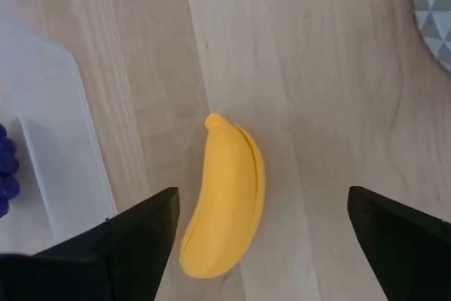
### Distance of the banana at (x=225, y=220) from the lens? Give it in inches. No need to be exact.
About 6 inches.

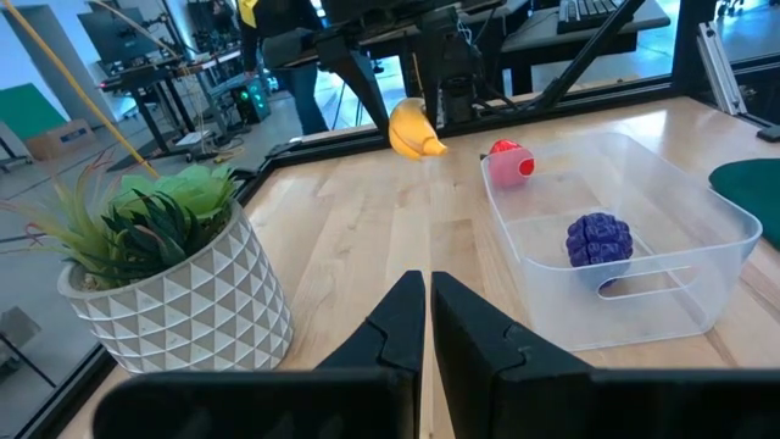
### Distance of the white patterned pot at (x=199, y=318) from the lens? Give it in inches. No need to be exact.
About 10 inches.

